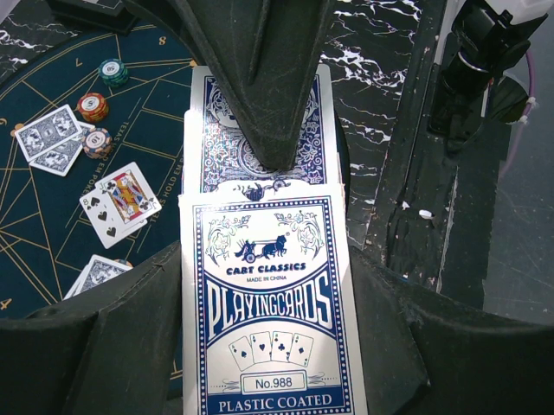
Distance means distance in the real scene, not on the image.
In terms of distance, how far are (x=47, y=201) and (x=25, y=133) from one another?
0.406 feet

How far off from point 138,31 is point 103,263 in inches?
15.97

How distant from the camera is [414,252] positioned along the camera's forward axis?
0.437m

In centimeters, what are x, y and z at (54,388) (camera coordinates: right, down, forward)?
(-4.1, 3.3, 6.3)

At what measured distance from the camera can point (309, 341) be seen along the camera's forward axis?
12.0cm

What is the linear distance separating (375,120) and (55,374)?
0.514 meters

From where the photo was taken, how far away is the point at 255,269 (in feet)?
0.420

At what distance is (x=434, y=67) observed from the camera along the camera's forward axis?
0.542 m

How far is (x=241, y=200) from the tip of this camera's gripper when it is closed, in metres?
0.028

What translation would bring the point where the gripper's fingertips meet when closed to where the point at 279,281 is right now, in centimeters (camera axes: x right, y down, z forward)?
(0.5, 0.8, -2.3)

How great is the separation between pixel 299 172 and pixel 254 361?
74 millimetres

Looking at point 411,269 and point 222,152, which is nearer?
point 222,152

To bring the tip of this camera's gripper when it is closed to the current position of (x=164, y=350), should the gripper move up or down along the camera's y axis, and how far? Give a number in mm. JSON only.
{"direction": "down", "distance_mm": 31}

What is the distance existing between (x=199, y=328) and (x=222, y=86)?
0.297 feet

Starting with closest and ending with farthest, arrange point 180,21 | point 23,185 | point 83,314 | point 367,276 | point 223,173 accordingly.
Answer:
1. point 83,314
2. point 367,276
3. point 223,173
4. point 180,21
5. point 23,185

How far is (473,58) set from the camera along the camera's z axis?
0.434 m

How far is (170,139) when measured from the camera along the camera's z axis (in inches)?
19.56

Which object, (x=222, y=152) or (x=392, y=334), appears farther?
(x=222, y=152)

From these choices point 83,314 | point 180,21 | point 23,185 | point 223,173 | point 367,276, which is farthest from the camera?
point 23,185

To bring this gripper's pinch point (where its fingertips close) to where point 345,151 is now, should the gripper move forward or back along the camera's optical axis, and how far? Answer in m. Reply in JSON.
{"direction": "forward", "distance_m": 0.337}

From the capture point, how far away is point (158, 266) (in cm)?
11.3

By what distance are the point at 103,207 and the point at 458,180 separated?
49.2cm

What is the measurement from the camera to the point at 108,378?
3.11 inches

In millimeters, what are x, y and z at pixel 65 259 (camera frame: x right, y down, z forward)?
(-267, 65, 437)

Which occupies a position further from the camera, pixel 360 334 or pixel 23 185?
pixel 23 185

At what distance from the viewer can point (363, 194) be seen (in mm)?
464

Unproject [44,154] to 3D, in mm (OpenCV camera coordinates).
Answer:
(-330, -82, 489)
